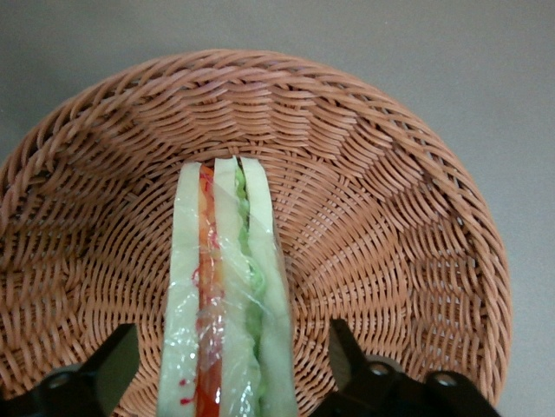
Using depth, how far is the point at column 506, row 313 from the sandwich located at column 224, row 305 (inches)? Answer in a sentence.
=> Going straight from the point at column 506, row 313 to the sandwich located at column 224, row 305 covers 5.8 inches.
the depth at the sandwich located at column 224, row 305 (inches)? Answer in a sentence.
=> From the lens, the sandwich located at column 224, row 305 is about 5.1 inches away.
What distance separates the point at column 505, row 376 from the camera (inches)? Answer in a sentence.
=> From the lens, the point at column 505, row 376 is about 7.1 inches away.
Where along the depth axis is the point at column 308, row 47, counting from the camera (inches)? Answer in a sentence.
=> By my estimate, the point at column 308, row 47 is 8.2 inches from the camera.
